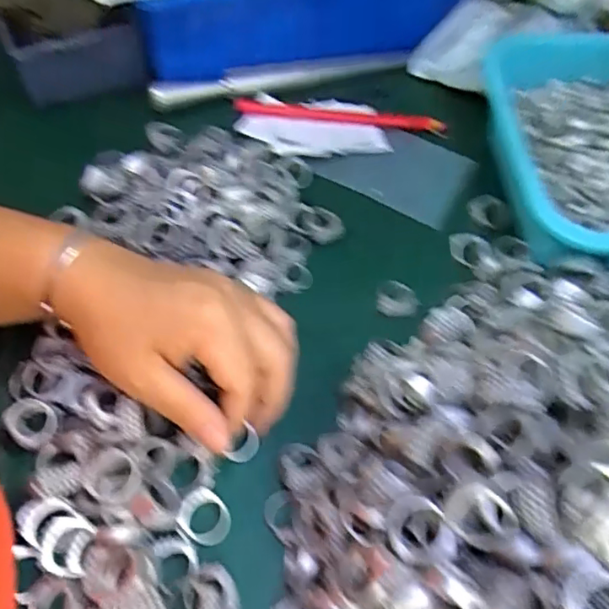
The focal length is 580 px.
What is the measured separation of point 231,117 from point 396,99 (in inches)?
5.80

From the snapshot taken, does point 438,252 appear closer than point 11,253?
No

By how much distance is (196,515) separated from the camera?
0.939ft

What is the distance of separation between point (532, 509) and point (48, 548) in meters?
0.209

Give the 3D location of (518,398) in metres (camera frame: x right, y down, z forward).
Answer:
(0.089, 0.039, 0.241)

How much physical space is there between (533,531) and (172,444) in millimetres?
173

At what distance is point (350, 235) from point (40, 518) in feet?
0.820

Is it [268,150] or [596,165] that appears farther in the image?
[268,150]

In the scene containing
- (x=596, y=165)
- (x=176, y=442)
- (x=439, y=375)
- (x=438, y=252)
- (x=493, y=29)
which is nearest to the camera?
(x=439, y=375)

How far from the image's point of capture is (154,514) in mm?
270

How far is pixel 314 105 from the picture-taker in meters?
0.461

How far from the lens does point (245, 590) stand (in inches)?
10.83

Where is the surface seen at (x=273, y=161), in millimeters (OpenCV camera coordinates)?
(-22, -104, 420)

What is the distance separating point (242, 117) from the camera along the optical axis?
1.470ft

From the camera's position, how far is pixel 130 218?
1.238ft

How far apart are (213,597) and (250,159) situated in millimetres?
281

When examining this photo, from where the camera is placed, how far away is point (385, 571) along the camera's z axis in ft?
0.730

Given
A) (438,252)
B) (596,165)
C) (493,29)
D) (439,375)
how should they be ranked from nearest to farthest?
1. (439,375)
2. (596,165)
3. (438,252)
4. (493,29)

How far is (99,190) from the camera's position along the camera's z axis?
0.393 m

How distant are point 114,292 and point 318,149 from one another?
22.7cm

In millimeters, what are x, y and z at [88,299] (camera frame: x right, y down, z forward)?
(-101, -2, 270)

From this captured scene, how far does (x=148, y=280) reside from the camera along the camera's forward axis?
0.900 feet

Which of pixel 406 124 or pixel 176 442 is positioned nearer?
pixel 176 442
